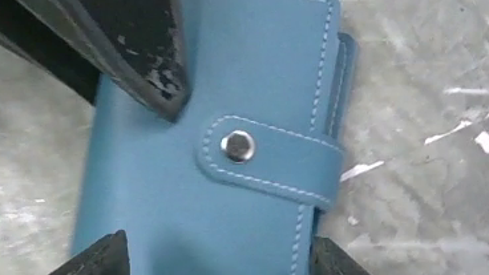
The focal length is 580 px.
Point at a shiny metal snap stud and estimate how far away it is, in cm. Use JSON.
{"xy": [237, 144], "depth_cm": 17.3}
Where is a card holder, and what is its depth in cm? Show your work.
Location: (213, 183)
Opposite edges: (92, 129), (340, 169)
Apparent size = sqrt((340 - 92)^2 + (169 - 129)^2) = 251 px
Physical size: about 7.7 cm
Distance = focal length * physical size / apparent size = 580 * 7.7 / 251 = 17.8 cm
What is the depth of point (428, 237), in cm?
19.7
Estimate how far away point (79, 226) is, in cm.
17.4
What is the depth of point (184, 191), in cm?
17.1
